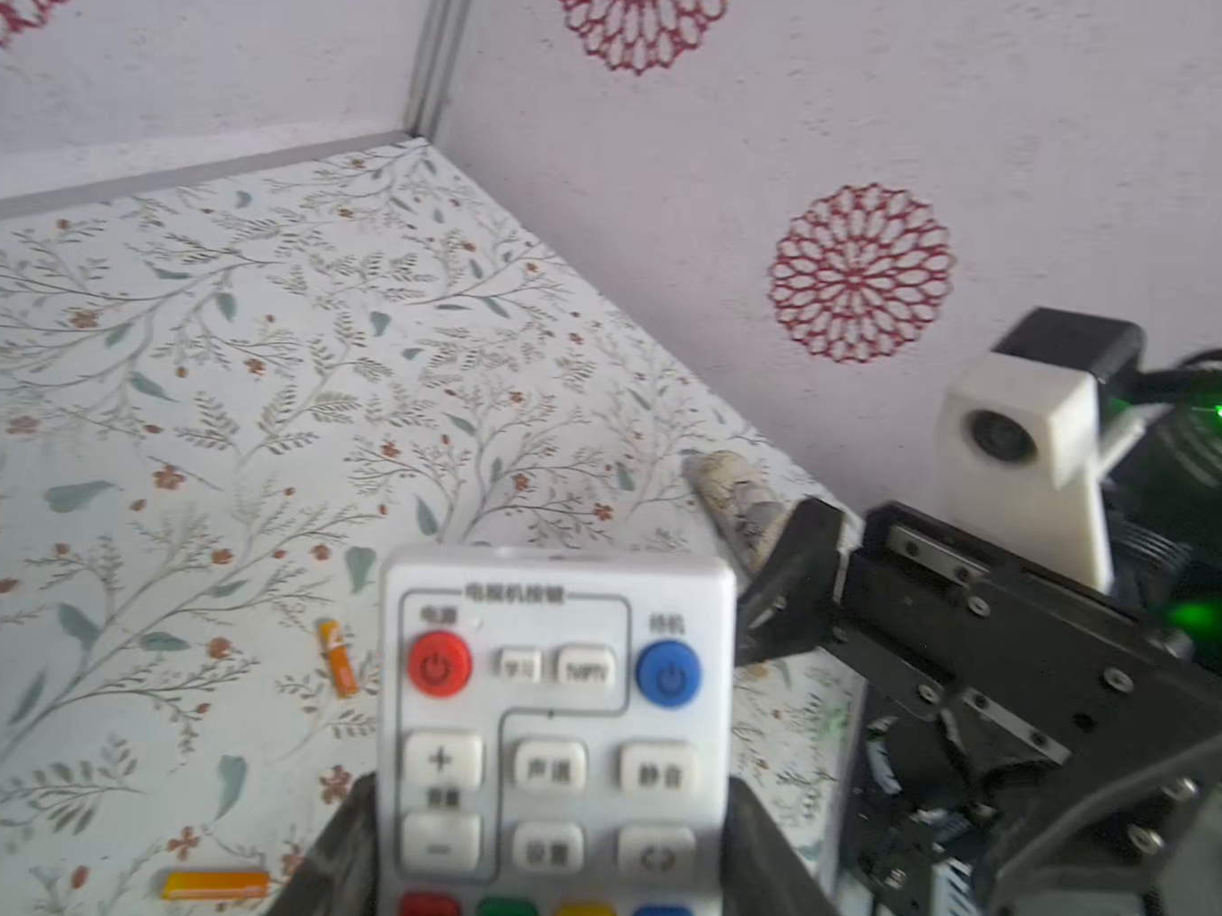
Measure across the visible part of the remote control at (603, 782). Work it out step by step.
Real span ≈ 4.7 cm
Opposite edges: (379, 780), (727, 784)
Span in pixels = √((727 − 379)² + (784 − 780)²) = 348 px
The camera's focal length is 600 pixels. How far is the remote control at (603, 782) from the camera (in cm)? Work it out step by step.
Distance from the camera = focal length × real span / span in pixels = 600 × 4.7 / 348 = 8.1 cm
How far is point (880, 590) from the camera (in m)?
0.253
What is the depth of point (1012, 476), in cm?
18.7
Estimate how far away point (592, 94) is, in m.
0.667
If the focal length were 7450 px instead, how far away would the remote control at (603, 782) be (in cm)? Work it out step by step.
Distance from the camera = focal length × real span / span in pixels = 7450 × 4.7 / 348 = 100.6 cm
